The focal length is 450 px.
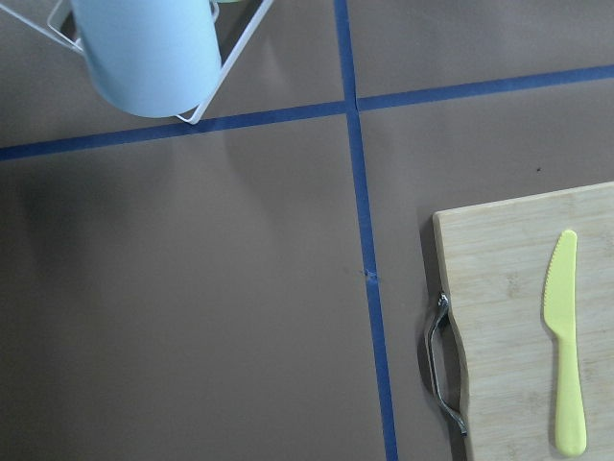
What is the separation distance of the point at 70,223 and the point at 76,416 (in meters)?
0.155

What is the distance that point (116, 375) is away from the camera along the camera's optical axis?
35.6 cm

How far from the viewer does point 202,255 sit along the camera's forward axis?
0.350m

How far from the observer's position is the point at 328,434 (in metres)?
0.359

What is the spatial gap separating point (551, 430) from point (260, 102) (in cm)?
33.5

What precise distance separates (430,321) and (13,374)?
1.097ft

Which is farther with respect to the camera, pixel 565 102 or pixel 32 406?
pixel 32 406

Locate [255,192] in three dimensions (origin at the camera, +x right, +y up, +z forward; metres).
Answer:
(-0.040, 0.031, 0.345)

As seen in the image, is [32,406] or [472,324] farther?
[32,406]

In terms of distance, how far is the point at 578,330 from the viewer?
0.333 meters

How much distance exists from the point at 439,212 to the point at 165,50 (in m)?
0.217

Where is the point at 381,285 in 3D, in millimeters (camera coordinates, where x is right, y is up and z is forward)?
(58, -41, 349)

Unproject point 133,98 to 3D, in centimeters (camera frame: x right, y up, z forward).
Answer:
(-9.2, 7.1, 23.6)

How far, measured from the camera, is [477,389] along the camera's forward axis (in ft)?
1.114

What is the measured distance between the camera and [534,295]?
0.332 m

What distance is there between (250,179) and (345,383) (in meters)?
0.178

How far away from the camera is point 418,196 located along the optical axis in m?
0.343

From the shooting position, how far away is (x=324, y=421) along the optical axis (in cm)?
35.8

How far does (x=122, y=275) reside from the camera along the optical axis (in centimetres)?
35.1

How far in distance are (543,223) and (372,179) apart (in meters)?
0.129
